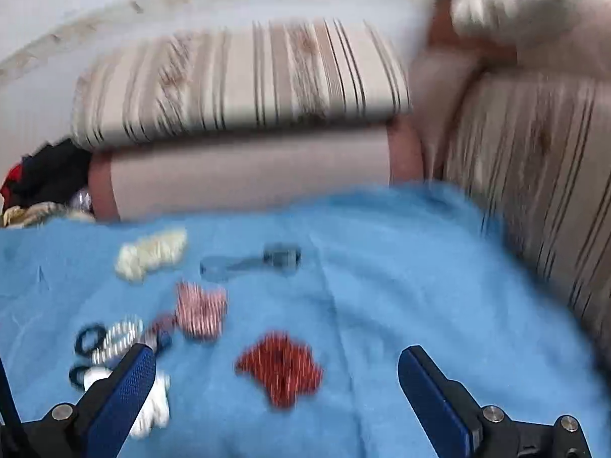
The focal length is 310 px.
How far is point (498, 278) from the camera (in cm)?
39.8
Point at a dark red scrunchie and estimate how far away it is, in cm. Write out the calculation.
Location: (281, 371)
Edge pixels: (263, 389), (305, 345)
Size in pixels = √((305 - 263)² + (389 - 345)²) = 61 px
Physical size ≈ 6.3 cm
Depth = focal length × physical size / size in pixels = 310 × 6.3 / 61 = 32.0 cm
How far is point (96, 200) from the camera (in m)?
0.66
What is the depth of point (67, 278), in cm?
48.0
